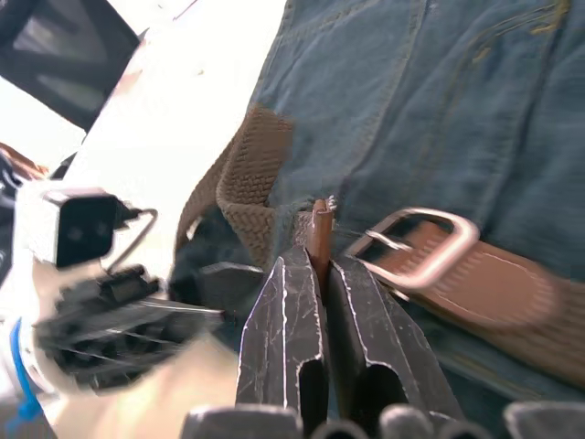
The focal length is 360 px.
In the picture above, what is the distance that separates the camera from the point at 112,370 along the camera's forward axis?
0.543ft

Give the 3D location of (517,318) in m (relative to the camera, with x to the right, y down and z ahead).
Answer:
(0.066, 0.030, 0.105)

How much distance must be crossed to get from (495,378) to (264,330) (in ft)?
0.308

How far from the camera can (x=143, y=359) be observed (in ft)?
0.523

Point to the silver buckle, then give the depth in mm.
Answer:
[417, 243], 137 mm

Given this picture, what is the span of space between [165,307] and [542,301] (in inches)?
5.61

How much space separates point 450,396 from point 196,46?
572mm

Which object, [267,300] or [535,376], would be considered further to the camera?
[535,376]

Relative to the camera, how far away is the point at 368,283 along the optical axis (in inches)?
3.05

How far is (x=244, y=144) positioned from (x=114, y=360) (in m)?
0.143

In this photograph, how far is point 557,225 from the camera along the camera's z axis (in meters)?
0.125

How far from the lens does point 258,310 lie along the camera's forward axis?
0.233ft

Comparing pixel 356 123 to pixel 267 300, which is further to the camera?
pixel 356 123

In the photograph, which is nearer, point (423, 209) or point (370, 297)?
point (370, 297)

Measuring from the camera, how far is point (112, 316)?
0.545 feet

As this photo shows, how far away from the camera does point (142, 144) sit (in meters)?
0.479

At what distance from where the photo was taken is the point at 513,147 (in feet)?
0.485

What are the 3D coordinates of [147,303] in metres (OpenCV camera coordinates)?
(-0.068, 0.040, 0.167)
